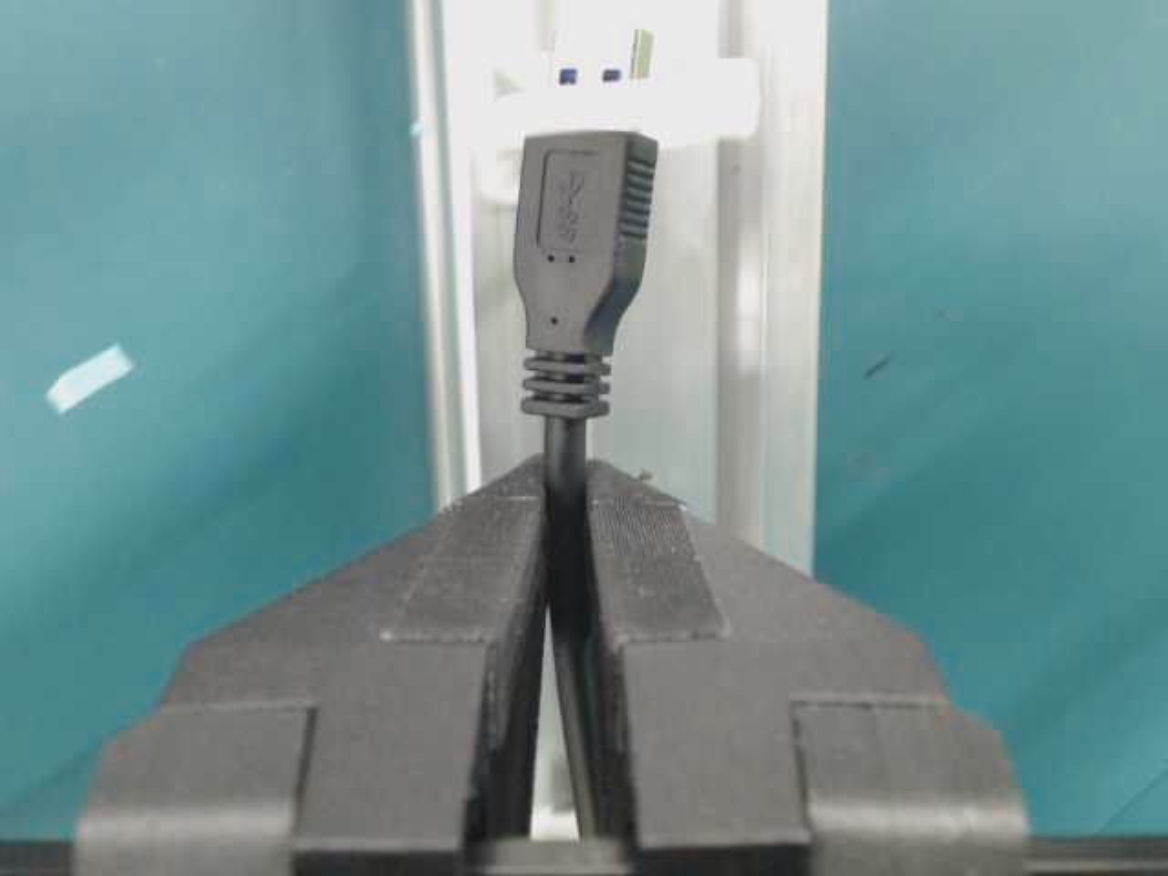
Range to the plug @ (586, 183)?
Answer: About 12.7 cm.
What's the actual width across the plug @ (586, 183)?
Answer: About 1.4 cm.
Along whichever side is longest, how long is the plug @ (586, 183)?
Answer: About 3.1 cm.
